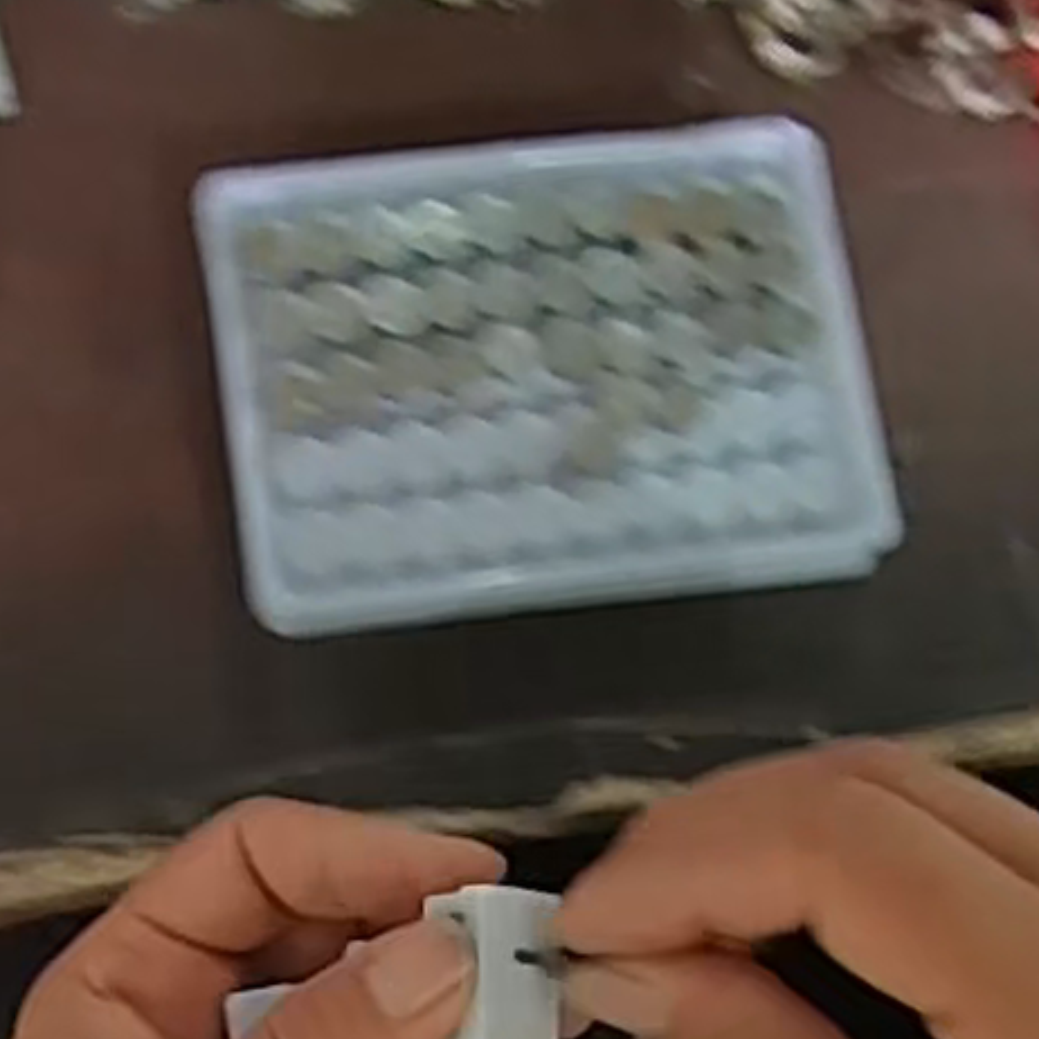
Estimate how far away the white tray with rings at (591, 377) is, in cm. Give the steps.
Edge pixels: (220, 408), (864, 341)
Actual size ≈ 13.7 cm
Size in the image = √((864 − 220)² + (408 − 341)²) = 647 px
Focal length ≈ 1660 px
Distance = focal length × actual size / size in the image = 1660 × 13.7 / 647 = 35.1 cm
